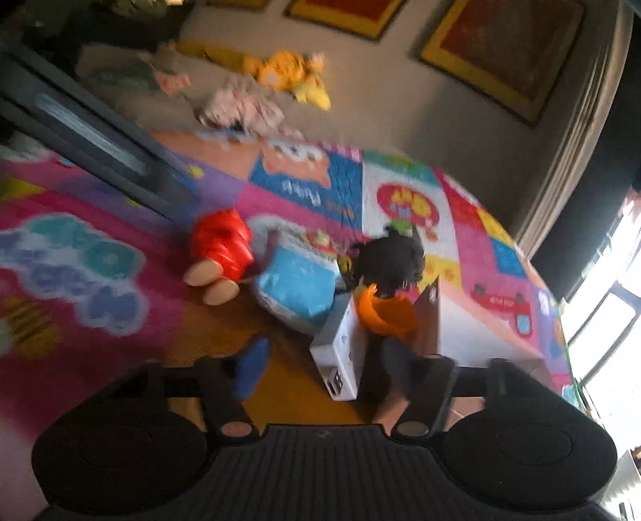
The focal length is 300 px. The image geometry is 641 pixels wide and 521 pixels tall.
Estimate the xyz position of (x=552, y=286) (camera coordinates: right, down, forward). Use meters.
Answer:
(0.933, 0.061, 0.969)

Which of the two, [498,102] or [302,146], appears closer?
[302,146]

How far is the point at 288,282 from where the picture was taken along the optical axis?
8.44 inches

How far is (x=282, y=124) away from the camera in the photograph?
1.268 meters

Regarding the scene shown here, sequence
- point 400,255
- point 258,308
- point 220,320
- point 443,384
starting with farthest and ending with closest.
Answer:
point 400,255
point 258,308
point 220,320
point 443,384

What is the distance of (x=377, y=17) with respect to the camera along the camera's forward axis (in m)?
1.179

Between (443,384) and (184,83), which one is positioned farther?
(184,83)

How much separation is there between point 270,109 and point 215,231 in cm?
119.4

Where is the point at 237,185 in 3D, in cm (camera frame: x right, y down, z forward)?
(-12.2, -12.0, 39.2)

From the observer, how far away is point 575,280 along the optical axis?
36.41 inches

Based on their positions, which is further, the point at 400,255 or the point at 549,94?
the point at 549,94

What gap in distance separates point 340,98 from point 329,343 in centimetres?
153.4

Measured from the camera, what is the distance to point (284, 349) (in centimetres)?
21.3

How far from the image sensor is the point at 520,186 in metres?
1.159

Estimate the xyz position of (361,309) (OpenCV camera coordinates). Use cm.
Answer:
(2.9, 3.0, 23.5)

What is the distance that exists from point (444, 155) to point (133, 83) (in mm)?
1588

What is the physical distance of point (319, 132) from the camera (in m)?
1.248

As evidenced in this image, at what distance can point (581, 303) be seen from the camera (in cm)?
239.2

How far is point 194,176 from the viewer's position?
35.7 centimetres

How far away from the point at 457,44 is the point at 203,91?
4.656ft

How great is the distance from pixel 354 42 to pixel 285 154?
1.342m

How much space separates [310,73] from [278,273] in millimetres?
1586

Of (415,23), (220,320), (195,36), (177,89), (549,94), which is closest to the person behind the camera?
(220,320)
